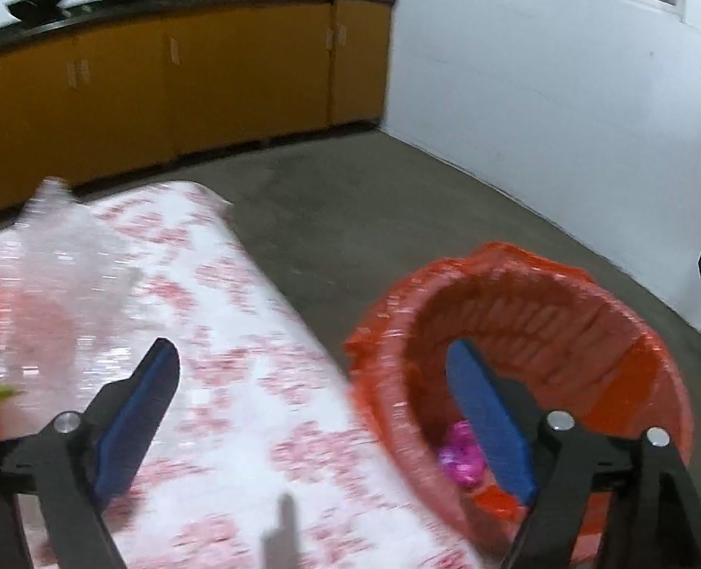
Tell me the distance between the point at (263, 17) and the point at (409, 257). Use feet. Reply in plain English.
approx 3.9 feet
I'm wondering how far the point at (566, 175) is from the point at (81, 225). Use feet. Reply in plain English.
Just about 5.0 feet.
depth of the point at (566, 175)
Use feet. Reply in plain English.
4.3 feet or so.
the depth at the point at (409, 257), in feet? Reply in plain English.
It's about 3.9 feet away.
